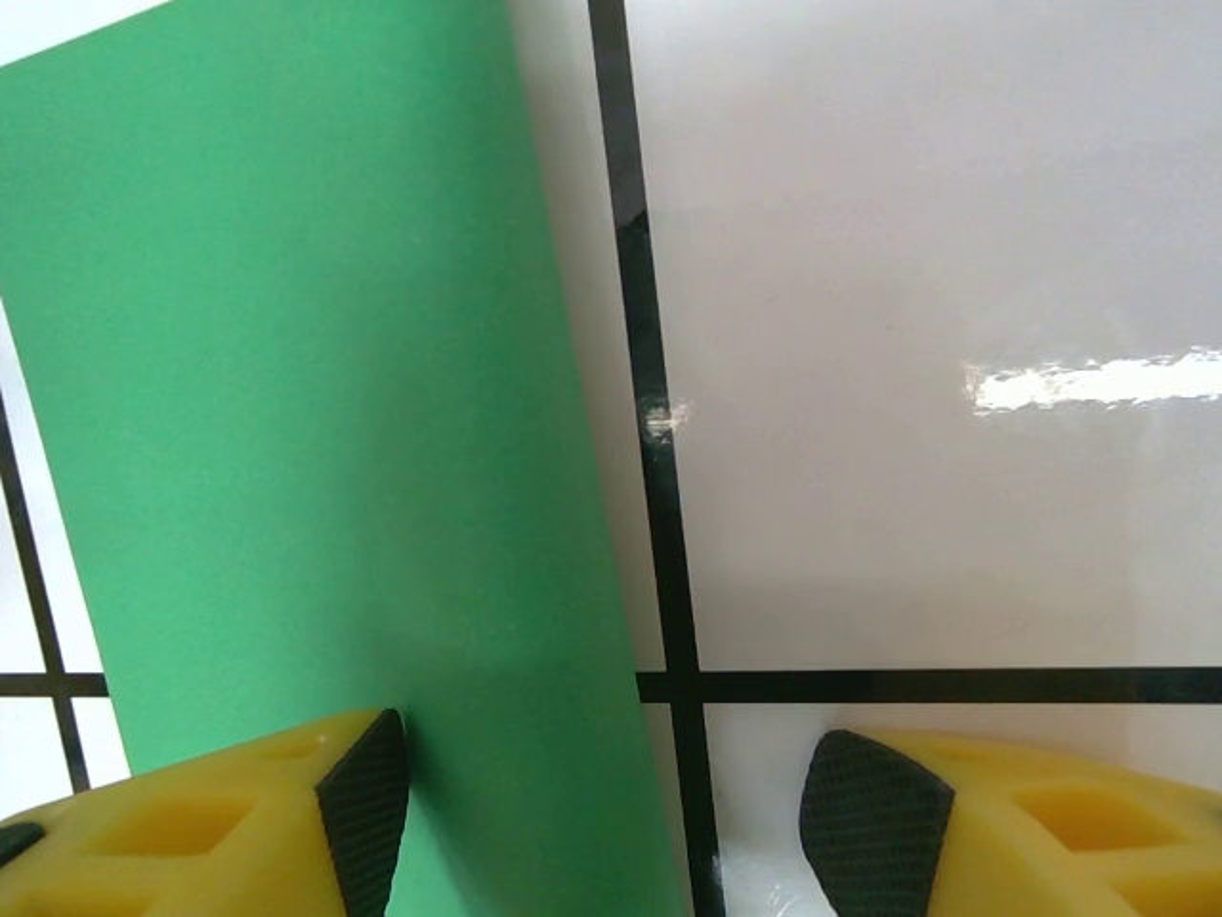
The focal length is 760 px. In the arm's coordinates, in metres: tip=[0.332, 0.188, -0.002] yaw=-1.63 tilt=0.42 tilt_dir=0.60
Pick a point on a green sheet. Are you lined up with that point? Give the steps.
Green sheet: pixel (281, 291)
Where the gripper would land: (627, 745)
Offset right in the picture ≈ -0.036 m
Offset up in the picture ≈ 0.056 m
Picture right, in the arm's axes = (cos(yaw), sin(yaw)) = (cos(-1.63), sin(-1.63)) = (-0.059, -0.998)
Picture up, in the arm's axes = (-sin(yaw), cos(yaw)) = (0.998, -0.059)
Move = offset right × picture right + offset up × picture up = -0.036 × (-0.059, -0.998) + 0.056 × (0.998, -0.059) = (0.058, 0.033) m
New position = tip + move = (0.332, 0.188) + (0.058, 0.033) = (0.390, 0.221) m
Length of the move = √(0.058² + 0.033²) = 0.067 m
Lined up (within 0.02 m)? 0.067 ≥ 0.02, so no
